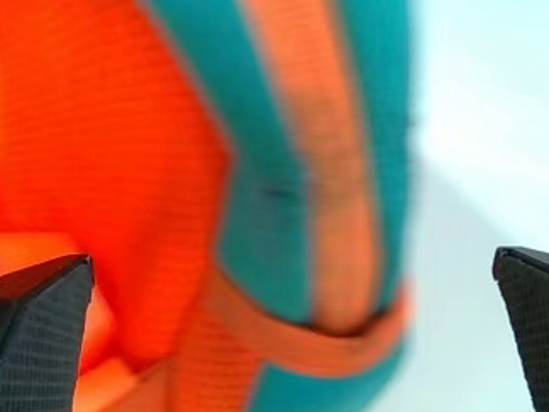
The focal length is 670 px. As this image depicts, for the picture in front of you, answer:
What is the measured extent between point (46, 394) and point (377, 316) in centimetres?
5.4

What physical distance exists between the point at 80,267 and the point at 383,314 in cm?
5.0

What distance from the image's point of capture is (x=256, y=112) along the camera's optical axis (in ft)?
0.26

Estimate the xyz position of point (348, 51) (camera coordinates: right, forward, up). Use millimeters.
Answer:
(9, 81, 19)

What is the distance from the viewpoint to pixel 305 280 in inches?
3.97

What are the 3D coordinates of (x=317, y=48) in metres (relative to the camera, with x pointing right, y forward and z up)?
(0.005, 0.079, 0.018)

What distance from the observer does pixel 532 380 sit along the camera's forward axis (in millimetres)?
96

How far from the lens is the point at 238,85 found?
0.258ft

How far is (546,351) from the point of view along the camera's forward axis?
9.0cm

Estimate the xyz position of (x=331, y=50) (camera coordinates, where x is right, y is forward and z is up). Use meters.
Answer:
(0.007, 0.080, 0.018)

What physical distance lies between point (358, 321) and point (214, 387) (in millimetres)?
37

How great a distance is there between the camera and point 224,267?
0.353ft

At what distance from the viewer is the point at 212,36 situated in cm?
7.7

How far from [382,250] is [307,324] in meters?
0.02

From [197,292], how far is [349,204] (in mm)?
37

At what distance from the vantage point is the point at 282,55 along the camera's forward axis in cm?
7.7

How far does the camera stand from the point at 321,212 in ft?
0.30

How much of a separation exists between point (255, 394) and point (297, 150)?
0.199 ft
